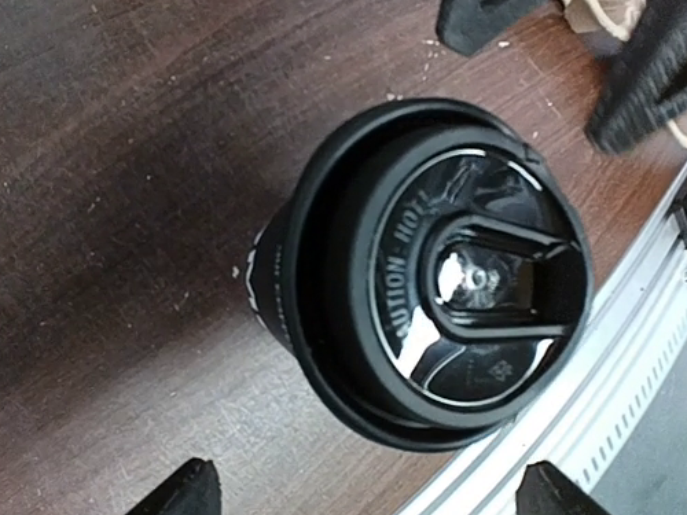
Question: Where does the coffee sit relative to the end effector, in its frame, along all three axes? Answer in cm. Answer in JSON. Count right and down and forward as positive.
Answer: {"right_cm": 1.3, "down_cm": -4.2, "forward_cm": 2.4}

